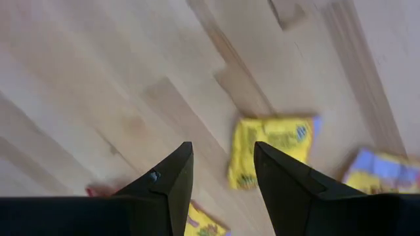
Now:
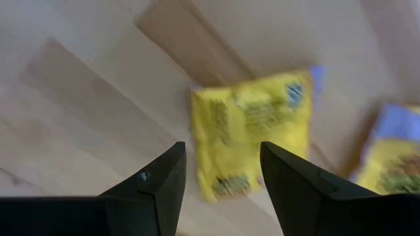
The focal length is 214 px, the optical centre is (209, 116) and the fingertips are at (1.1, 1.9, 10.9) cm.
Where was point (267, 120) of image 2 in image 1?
[280, 145]
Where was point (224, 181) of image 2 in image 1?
[245, 178]
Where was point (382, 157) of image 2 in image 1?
[357, 183]
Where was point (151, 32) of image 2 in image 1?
[221, 81]
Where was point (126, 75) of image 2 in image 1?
[201, 103]
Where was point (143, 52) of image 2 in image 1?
[214, 92]
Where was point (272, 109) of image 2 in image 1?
[285, 139]
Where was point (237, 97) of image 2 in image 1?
[265, 127]
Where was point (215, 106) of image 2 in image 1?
[251, 132]
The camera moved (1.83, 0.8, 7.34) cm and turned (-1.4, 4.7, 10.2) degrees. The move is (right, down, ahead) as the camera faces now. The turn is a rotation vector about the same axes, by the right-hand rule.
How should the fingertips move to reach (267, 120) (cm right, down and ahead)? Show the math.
Match in image 1: (280, 145)
Lens distortion: small
With the camera's turn undone = (280, 145) rotated by (1.4, -4.7, -10.2) degrees = (264, 128)
Disparity in y = 128 − 120 = 8 px, too small to triangulate
Depth ≈ 11.1 cm
Right of the camera = (x − centre x) × depth ÷ focal length = (267 − 209) × 11.1 ÷ 214 = 3.0 cm
Down from the camera = (y − centre y) × depth ÷ focal length = (120 − 116) × 11.1 ÷ 214 = 0.2 cm
From the fingertips = (right, down, depth) − fingertips = (3.0, 0.2, 11.1) − (1.1, 1.9, 10.9) = (1.9, -1.7, 0.2) cm
If I closed now, would that point be between the fingertips? maybe
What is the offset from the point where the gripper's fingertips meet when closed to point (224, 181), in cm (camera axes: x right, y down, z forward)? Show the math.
Match in image 1: (245, 178)
Lens distortion: small
With the camera's turn undone = (245, 178) rotated by (1.4, -4.7, -10.2) degrees = (237, 166)
Disparity in y = 166 − 181 = -15 px
Pixels from centre = 166 − 116 = 50 px
Depth = (focal length × move down − pixels from centre × move ahead) ÷ disparity = (214 × 0.8 − 50 × 7.34) ÷ (-15) = (171.2 − 367) ÷ (-15) = -195.8 ÷ (-15) = 13.1 cm
Right of the camera = (x − centre x) × depth ÷ focal length = (224 − 209) × 13.1 ÷ 214 = 0.9 cm
Down from the camera = (y − centre y) × depth ÷ focal length = (181 − 116) × 13.1 ÷ 214 = 4.0 cm
From the fingertips = (right, down, depth) − fingertips = (0.9, 4.0, 13.1) − (1.1, 1.9, 10.9) = (-0.2, 2.1, 2.2) cm
If I closed now, would that point be between the fingertips? no
